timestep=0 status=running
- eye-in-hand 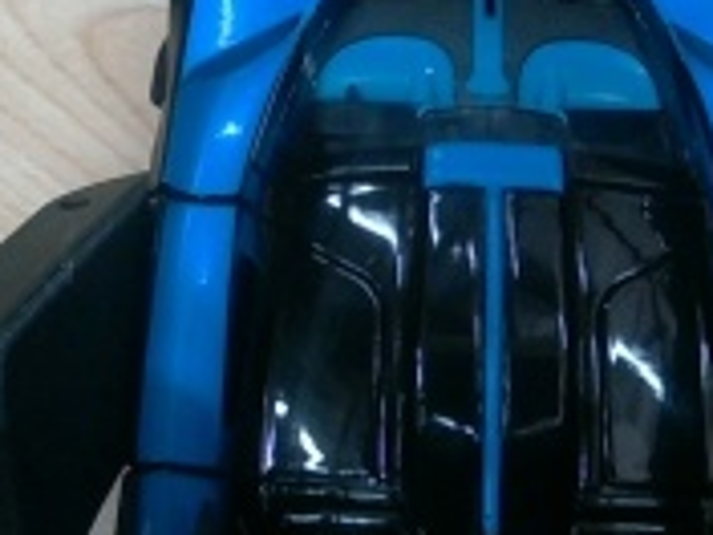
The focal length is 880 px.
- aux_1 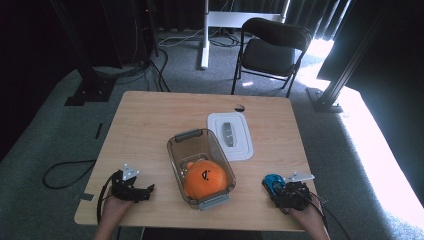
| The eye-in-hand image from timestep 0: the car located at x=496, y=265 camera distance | 7.0 centimeters |
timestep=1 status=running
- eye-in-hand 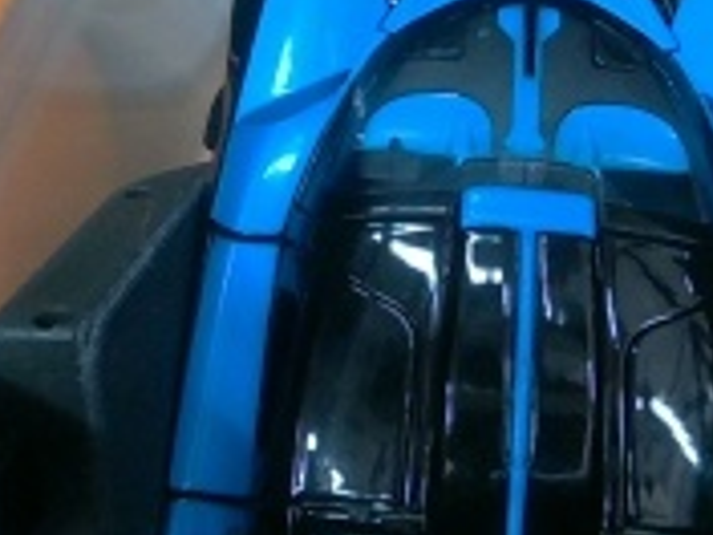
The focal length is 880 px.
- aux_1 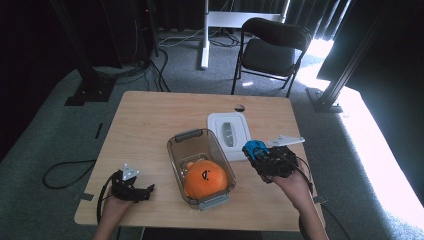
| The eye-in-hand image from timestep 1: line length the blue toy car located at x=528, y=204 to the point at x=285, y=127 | 2.5 centimeters |
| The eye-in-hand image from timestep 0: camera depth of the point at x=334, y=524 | 7.1 centimeters |
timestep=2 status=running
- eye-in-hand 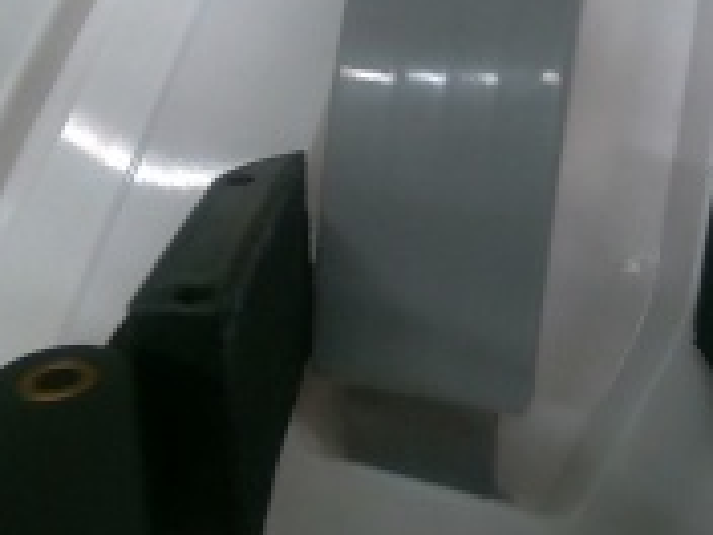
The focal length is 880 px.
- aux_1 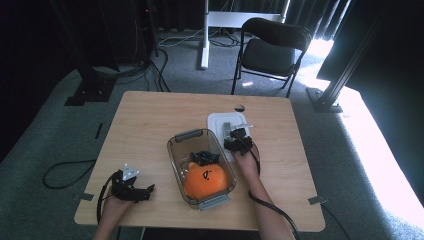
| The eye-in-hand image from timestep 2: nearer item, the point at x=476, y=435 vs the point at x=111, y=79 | the point at x=476, y=435 |
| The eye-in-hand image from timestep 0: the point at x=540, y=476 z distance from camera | 6.9 centimeters |
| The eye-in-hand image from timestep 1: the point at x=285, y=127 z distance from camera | 8.6 centimeters |
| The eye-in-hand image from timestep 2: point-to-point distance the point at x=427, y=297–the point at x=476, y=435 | 2.3 centimeters |
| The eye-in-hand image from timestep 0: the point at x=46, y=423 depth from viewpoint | 6.7 centimeters |
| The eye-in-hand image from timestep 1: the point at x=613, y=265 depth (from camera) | 8.0 centimeters |
